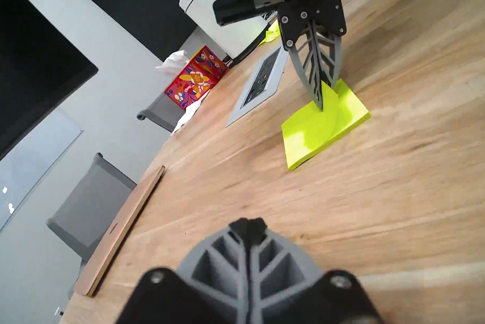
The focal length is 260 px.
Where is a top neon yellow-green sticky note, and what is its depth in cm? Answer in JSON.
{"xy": [310, 129], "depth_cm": 22.3}
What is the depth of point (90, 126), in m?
2.185
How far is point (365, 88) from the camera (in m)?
0.209
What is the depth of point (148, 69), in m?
2.413
